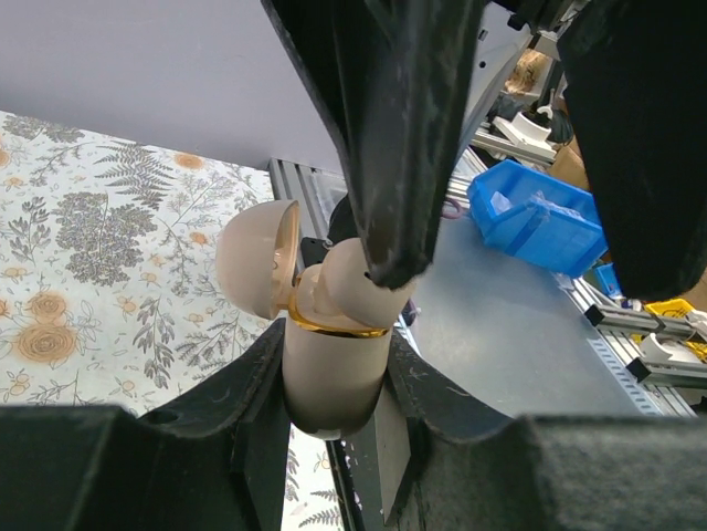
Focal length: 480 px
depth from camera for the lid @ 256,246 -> Somewhere near 9.2 cm.
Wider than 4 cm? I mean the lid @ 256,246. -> No
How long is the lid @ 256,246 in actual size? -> It's 2.3 cm long.
